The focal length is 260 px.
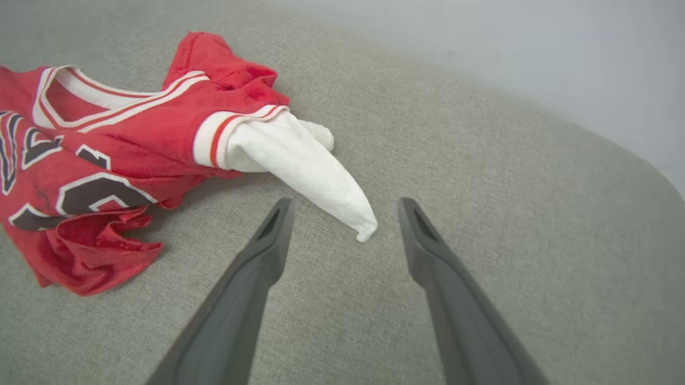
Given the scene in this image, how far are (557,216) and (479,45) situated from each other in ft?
1.061

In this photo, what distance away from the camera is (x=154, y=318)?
0.536ft

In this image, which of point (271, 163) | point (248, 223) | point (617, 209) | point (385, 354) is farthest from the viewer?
point (617, 209)

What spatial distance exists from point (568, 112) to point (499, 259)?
416 mm

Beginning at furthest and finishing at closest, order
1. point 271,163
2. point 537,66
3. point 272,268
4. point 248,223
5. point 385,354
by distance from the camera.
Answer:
point 537,66
point 248,223
point 385,354
point 271,163
point 272,268

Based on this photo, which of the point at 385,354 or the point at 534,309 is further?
the point at 534,309

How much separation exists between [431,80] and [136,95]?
29.5 cm

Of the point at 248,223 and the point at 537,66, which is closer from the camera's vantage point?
the point at 248,223

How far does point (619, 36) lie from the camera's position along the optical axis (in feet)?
1.091

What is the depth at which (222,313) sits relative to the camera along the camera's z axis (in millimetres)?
61

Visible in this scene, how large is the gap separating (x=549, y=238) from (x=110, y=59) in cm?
43.9

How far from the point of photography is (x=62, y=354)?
0.152 m

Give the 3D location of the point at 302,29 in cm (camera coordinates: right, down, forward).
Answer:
(-4.6, -19.1, 30.6)

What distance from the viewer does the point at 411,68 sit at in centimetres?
29.9

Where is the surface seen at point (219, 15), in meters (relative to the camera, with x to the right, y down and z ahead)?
(-0.141, -0.201, 0.294)

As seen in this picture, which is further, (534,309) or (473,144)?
(473,144)

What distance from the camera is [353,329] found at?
0.567 ft

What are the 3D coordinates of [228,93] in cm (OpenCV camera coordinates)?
(-8.2, -7.0, 18.8)

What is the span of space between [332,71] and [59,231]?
24.8 centimetres

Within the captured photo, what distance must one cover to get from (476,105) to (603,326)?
0.231m

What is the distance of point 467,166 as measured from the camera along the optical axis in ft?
0.787

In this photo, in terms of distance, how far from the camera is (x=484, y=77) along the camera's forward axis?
45.8 centimetres

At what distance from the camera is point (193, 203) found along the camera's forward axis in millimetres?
193
